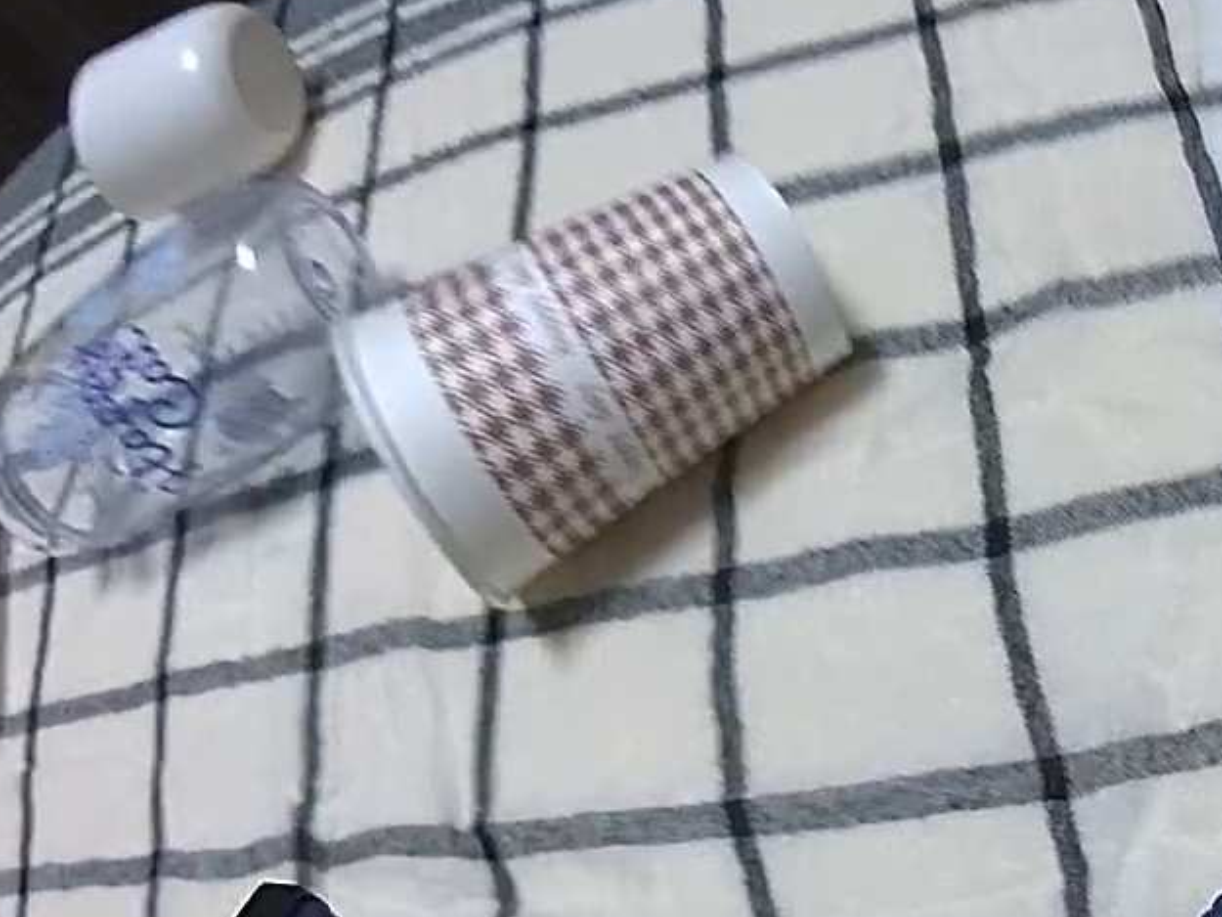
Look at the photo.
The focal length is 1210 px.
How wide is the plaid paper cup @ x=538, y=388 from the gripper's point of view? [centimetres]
5.8
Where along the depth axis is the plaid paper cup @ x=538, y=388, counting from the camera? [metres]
0.228
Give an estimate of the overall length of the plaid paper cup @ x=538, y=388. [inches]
3.7
